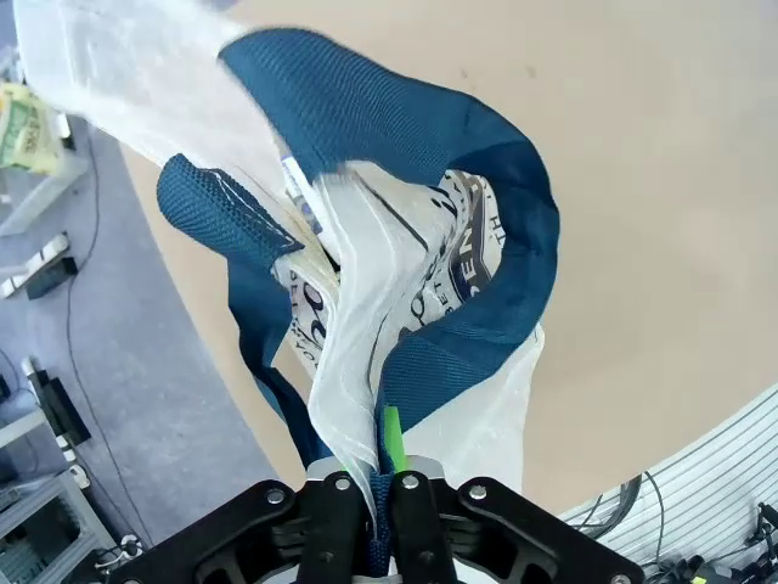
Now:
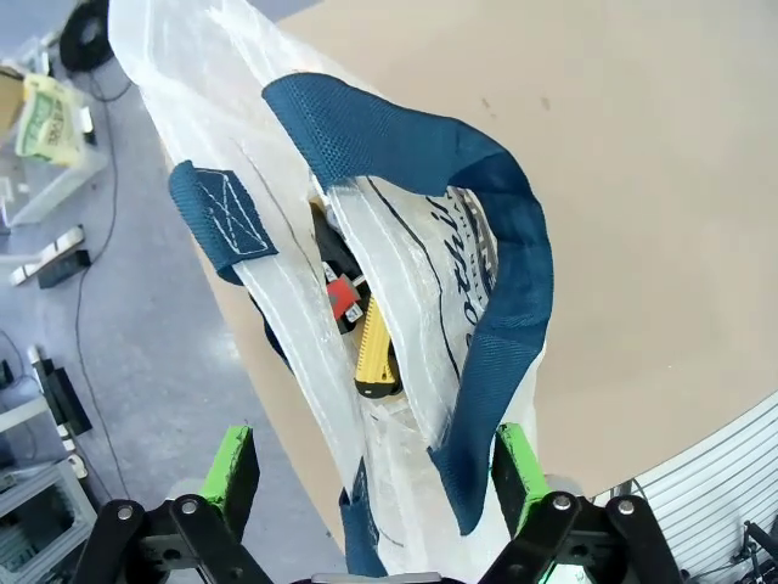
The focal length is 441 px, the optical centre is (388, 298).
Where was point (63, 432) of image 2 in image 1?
[63, 443]
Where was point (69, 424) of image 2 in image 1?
[68, 434]
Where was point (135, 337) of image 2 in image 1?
[127, 342]
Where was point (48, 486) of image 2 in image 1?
[51, 498]
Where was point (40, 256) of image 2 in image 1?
[27, 266]
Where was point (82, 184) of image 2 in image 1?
[63, 190]
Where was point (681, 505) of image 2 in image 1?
[692, 491]
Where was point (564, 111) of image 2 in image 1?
[556, 84]
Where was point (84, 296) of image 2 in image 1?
[73, 304]
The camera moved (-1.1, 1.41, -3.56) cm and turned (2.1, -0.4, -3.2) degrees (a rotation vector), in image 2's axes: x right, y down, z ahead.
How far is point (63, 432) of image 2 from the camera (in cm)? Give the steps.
Match in image 1: (63, 443)
Lens distortion: too large to triangulate
Estimated depth ≈ 140.5 cm
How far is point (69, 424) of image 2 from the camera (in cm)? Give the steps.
Match in image 1: (68, 434)
Lens distortion: too large to triangulate
Estimated depth ≈ 140.8 cm
